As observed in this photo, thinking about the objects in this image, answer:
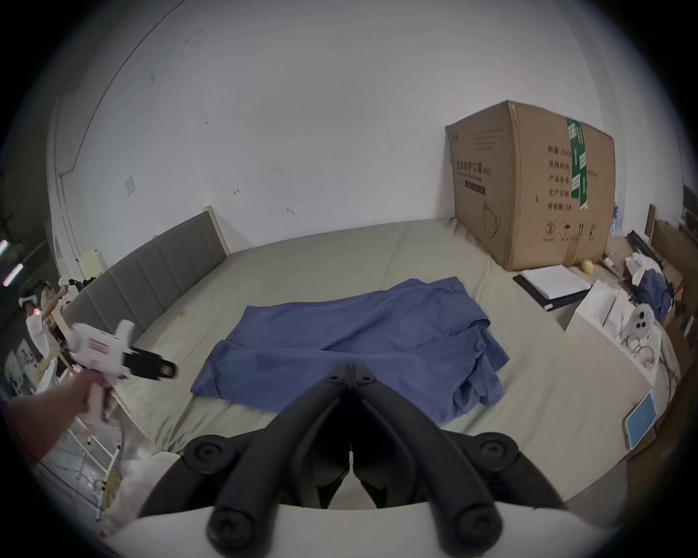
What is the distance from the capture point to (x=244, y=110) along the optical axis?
0.83m

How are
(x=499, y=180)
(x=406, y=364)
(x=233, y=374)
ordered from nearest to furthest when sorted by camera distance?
(x=406, y=364)
(x=233, y=374)
(x=499, y=180)

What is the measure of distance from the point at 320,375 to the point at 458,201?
3.291 feet

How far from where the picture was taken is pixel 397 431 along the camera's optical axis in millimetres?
55

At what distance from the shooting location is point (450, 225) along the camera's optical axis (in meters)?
0.90

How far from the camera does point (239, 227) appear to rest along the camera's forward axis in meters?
1.25

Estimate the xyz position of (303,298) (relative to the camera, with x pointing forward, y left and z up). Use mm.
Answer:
(611, 135, -58)

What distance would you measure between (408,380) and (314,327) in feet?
0.85

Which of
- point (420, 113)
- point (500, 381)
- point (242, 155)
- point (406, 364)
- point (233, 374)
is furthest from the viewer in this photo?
point (242, 155)

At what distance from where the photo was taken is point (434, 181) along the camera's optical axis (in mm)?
945

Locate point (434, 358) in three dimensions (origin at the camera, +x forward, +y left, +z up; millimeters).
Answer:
(337, -157, -144)

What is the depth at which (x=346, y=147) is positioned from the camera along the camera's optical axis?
923mm

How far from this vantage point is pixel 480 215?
0.67 meters

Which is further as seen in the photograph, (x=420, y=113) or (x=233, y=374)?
(x=420, y=113)

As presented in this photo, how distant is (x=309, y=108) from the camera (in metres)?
0.82

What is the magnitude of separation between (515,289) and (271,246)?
120.5cm

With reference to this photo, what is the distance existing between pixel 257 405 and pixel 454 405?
34.3cm

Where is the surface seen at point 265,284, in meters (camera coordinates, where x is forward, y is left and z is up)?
(0.751, 0.318, -0.020)

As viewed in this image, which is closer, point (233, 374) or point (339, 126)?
point (233, 374)

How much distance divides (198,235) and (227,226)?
0.24 m

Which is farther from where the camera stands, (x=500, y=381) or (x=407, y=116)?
(x=407, y=116)

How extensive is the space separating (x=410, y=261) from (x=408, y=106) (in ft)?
2.62

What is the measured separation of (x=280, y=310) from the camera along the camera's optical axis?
22.63 inches
